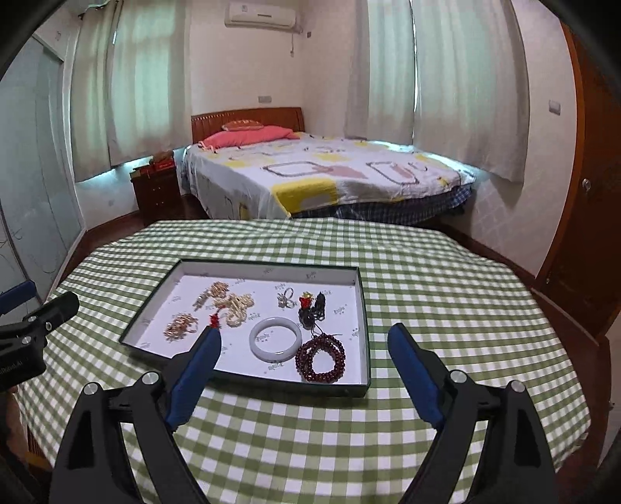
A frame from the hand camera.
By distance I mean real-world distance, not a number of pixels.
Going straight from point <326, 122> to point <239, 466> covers 280.3 cm.
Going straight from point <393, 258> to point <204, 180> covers 127.5 cm.
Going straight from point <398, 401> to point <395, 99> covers 196.4 cm.
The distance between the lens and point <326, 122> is 229.3 cm.
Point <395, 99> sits 140.4 cm from the camera.
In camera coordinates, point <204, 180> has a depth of 131.5 cm.
